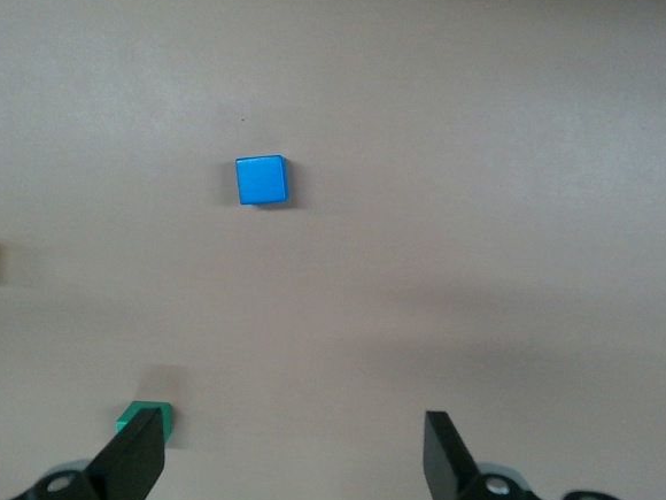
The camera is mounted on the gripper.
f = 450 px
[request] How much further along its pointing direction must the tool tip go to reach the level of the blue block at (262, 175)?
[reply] 32.7cm
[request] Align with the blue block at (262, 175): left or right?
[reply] Left
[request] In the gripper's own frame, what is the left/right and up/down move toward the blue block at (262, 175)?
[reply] Left by 5.6cm, up by 11.4cm
